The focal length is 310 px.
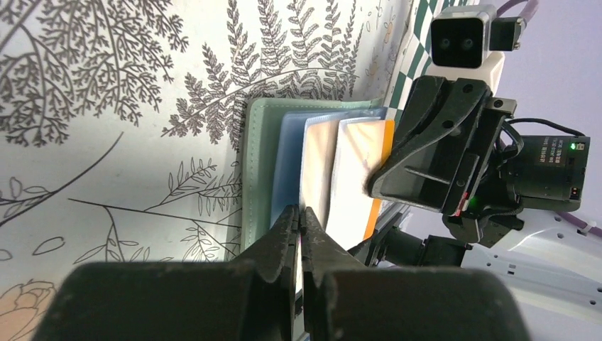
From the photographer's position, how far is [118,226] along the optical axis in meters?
0.097

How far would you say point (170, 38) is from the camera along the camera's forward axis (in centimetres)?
9.1

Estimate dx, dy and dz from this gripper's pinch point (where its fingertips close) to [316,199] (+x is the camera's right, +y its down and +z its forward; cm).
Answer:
(0.9, -0.5, 0.8)

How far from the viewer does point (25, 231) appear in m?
0.075

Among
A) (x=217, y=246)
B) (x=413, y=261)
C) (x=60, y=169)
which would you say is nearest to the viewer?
(x=60, y=169)

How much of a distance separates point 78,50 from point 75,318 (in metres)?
0.069

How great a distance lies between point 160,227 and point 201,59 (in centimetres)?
6.2

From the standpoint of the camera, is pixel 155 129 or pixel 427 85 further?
pixel 427 85

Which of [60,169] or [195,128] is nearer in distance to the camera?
[60,169]

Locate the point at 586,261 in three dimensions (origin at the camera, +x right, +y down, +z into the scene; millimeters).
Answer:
(289, 89, 308)

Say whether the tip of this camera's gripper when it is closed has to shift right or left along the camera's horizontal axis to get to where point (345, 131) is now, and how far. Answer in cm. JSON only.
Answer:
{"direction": "right", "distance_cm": 2.4}

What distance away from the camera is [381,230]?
20.96 inches

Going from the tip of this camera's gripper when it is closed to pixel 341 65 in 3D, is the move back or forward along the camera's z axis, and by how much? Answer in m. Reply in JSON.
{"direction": "forward", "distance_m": 0.045}

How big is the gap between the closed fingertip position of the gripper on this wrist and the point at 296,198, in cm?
1.0

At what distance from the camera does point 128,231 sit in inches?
3.97

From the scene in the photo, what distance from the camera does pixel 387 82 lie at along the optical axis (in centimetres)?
28.9

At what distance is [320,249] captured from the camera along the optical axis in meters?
0.090

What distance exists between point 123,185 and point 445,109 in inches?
8.29

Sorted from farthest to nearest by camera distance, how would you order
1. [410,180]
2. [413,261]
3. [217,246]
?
1. [413,261]
2. [410,180]
3. [217,246]

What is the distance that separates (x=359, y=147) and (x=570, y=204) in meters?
0.227

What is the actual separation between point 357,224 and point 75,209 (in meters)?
0.155

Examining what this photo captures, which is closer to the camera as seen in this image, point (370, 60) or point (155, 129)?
point (155, 129)

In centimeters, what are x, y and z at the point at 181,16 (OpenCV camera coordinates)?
(-3.7, -4.7, 9.2)

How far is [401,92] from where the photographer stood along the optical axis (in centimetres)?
33.9

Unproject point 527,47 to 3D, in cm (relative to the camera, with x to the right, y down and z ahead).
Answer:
(49.8, -28.0, 66.9)

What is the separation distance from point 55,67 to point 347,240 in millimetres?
169

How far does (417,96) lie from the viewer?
0.239 m
